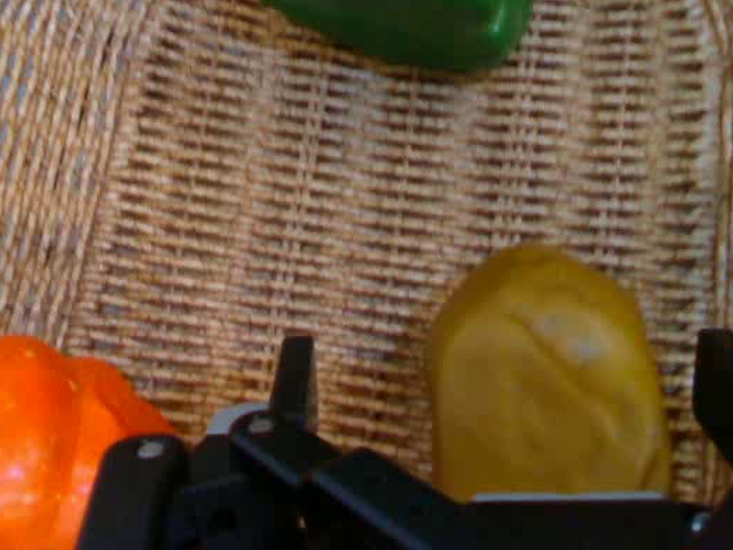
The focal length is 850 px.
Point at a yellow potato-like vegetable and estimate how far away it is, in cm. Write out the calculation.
Position in the image: (546, 372)
Edges: (427, 375), (656, 367)
Size in the image = sqrt((656 - 427)^2 + (375 - 367)^2) = 229 px
True size ≈ 4.7 cm
Distance = focal length * true size / size in the image = 850 * 4.7 / 229 = 17.4 cm
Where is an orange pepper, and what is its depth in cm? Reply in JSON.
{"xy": [11, 439], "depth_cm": 16.5}
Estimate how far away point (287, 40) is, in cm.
26.5
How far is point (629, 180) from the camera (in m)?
0.236
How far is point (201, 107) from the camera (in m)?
0.263
